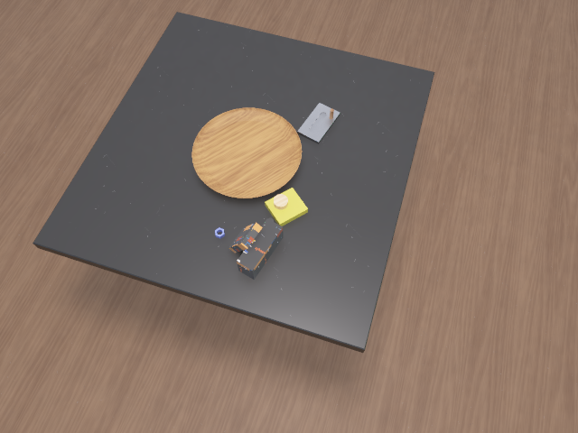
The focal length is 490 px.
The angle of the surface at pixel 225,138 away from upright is 90°.
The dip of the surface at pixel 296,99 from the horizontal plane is 0°.
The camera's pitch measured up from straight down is 28°.
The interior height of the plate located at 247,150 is 1.4 centimetres.
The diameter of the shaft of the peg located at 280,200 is 3.2 centimetres.
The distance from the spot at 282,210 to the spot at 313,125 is 25.4 centimetres.
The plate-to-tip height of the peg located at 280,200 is 1.3 centimetres.
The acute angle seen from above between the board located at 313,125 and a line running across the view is 58°.
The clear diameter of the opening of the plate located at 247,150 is 25.3 centimetres.
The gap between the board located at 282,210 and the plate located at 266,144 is 1.1 centimetres.
